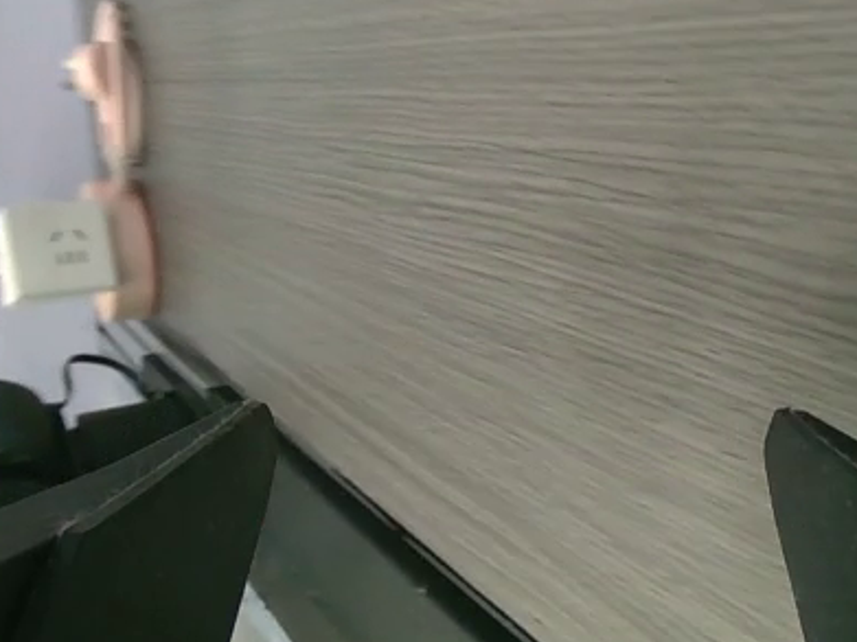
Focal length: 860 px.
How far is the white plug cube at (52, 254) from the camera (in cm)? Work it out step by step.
Physical span ≈ 6.0 cm
Opposite edges: (45, 203), (59, 296)
Span in pixels = sqrt((59 - 45)^2 + (296 - 203)^2) = 94 px
Distance = focal length * physical span / span in pixels = 860 * 6.0 / 94 = 54.9 cm
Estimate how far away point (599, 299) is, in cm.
21.6
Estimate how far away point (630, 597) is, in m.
0.224
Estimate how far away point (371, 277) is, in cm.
31.9
